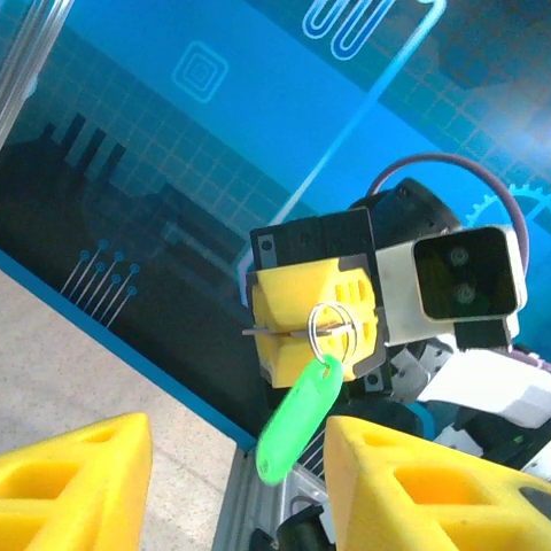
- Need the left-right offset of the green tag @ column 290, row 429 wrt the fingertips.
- Right: 0.7 inches.
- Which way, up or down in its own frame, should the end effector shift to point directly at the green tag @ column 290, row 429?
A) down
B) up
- A)
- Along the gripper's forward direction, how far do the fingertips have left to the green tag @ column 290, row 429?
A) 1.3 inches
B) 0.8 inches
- A)
